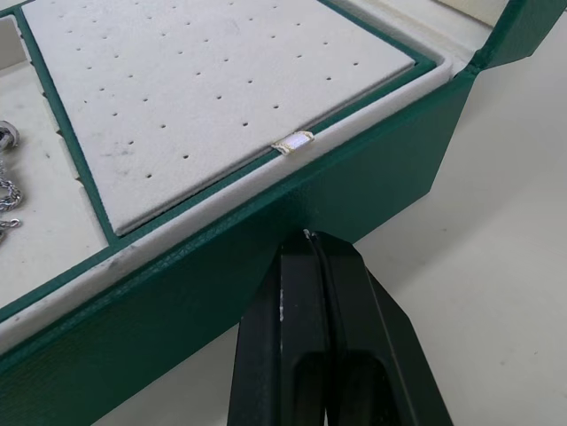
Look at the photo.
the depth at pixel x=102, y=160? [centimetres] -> 9.4 centimetres.
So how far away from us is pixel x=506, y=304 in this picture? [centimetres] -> 11.3 centimetres.
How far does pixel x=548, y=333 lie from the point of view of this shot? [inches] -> 4.2 inches.
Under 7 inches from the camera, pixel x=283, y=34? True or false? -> True.
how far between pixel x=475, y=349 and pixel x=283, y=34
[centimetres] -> 12.1 centimetres.
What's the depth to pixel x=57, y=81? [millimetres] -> 120 millimetres.
